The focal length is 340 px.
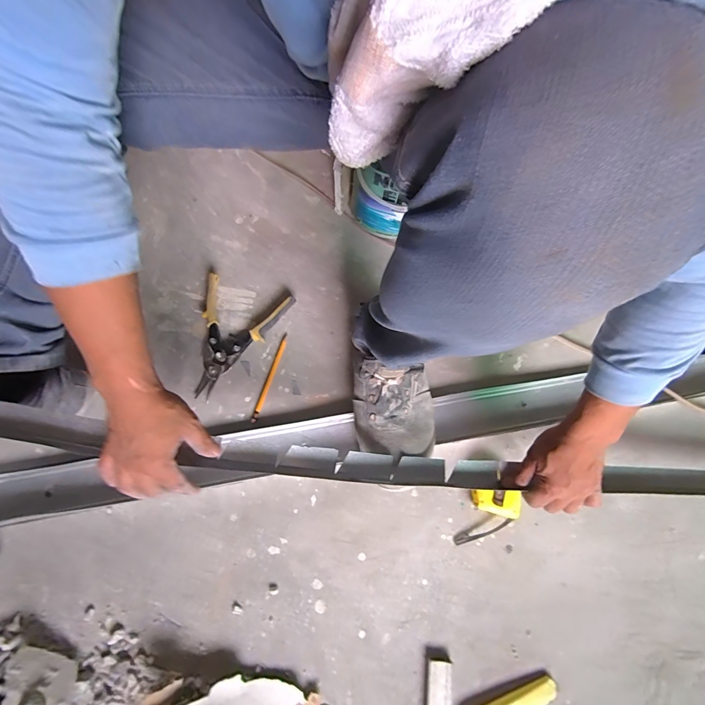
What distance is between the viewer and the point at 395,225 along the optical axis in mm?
678

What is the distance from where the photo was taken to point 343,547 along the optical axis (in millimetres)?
530

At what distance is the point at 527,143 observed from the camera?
0.411ft

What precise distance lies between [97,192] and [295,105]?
0.810 ft

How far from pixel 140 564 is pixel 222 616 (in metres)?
0.144

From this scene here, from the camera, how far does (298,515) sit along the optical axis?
0.542m

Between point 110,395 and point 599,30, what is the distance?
0.433 m

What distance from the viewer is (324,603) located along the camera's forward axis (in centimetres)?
50.5

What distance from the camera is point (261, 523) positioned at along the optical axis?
0.533 metres

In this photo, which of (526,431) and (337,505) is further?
(526,431)

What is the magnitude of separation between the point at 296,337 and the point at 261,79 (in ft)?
1.229

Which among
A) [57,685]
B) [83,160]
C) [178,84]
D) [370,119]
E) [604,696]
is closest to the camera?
[370,119]

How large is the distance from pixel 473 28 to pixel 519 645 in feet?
2.295

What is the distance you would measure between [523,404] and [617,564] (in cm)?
27.7

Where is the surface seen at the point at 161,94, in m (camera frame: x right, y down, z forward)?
(-0.210, -0.283, 0.376)

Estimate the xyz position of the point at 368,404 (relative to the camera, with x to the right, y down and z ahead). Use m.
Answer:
(0.024, 0.080, 0.524)

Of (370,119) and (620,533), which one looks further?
(620,533)

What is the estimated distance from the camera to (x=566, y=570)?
537mm

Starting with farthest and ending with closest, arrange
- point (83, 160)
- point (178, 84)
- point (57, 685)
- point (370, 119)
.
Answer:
point (57, 685) → point (178, 84) → point (83, 160) → point (370, 119)

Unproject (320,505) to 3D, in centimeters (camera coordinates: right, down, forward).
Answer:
(-5.1, 24.6, 54.7)

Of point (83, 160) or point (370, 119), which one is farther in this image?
point (83, 160)

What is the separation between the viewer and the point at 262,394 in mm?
591

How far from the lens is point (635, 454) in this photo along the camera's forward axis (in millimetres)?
603
